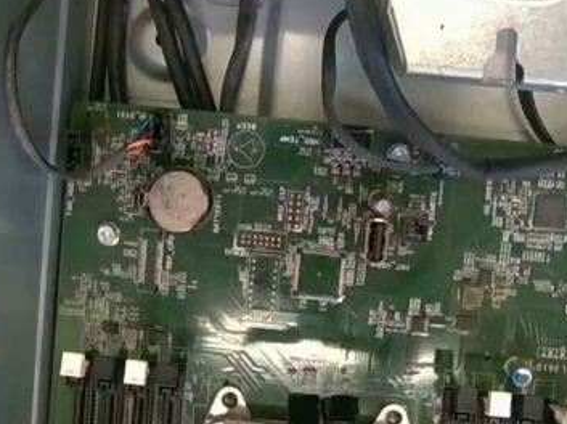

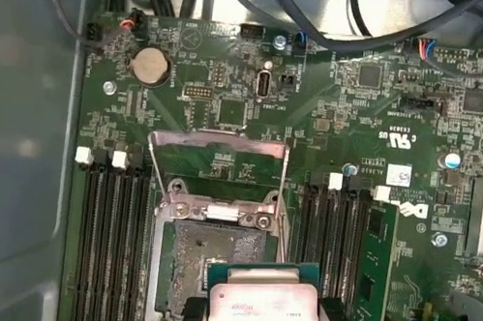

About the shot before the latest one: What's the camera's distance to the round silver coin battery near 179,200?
The round silver coin battery near 179,200 has a depth from the camera of 20.8 cm.

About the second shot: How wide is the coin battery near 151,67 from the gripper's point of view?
The coin battery near 151,67 is roughly 2.2 cm across.

